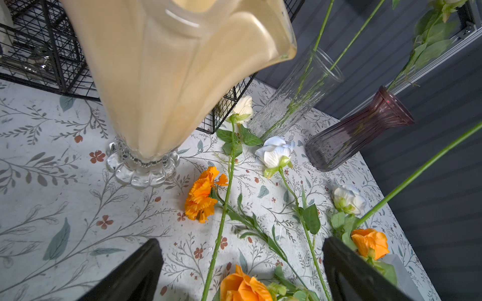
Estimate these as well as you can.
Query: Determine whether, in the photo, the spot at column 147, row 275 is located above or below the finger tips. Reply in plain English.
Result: The spot at column 147, row 275 appears below the finger tips in the photo.
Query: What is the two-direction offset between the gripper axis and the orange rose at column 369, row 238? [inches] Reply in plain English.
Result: To line the gripper up with the orange rose at column 369, row 238 in its own frame, it should move 10.8 in right and 9.1 in down.
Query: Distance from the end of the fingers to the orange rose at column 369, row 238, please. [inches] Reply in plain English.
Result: From the fingertips, the distance to the orange rose at column 369, row 238 comes to 15.8 in.
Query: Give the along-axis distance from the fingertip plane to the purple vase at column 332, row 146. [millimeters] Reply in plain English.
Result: The gripper's remaining advance to be level with the purple vase at column 332, row 146 is 330 mm.
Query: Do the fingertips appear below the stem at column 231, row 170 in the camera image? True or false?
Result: True.
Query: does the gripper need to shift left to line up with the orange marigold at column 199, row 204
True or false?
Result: true
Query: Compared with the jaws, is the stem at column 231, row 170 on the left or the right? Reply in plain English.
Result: Aligning the TCP with the stem at column 231, row 170 requires a shift to the left.
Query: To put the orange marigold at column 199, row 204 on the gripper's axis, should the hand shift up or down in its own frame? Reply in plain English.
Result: To aim directly at the orange marigold at column 199, row 204, the end effector must shift, in its own frame, down.
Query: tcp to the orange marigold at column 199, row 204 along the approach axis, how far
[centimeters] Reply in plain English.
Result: The remaining forward travel before the fingers are even with the orange marigold at column 199, row 204 is 10.3 cm.
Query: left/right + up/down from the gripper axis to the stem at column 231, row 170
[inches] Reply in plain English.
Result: The alignment correction needed for the stem at column 231, row 170 in the end effector's frame is 0.6 in left and 2.6 in down.
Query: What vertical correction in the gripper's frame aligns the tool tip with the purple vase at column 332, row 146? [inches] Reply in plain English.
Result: For the arm to point straight at the purple vase at column 332, row 146, its up/down shift in the end effector's frame is 4.0 in down.
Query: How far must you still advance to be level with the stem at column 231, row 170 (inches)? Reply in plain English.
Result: Measured along the approach axis, the fingertips are short of the stem at column 231, row 170 by 6.8 in.
